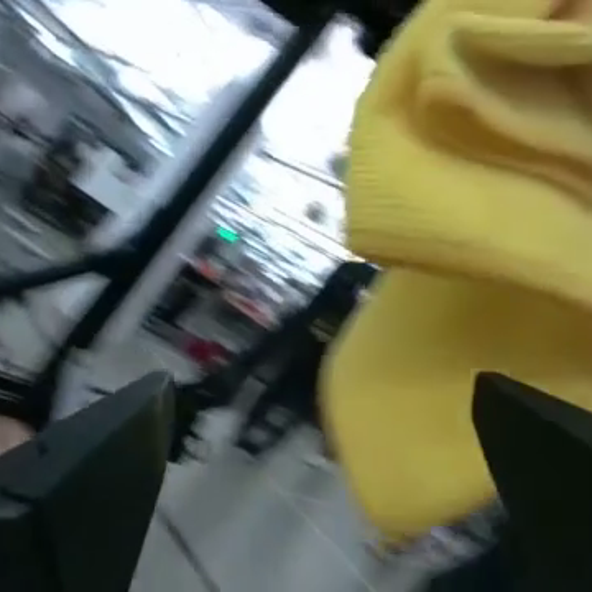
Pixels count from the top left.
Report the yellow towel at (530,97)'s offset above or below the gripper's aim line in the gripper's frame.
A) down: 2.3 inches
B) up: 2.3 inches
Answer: B
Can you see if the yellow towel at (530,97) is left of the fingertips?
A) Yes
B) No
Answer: B
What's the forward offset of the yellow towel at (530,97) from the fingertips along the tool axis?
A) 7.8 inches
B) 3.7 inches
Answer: B
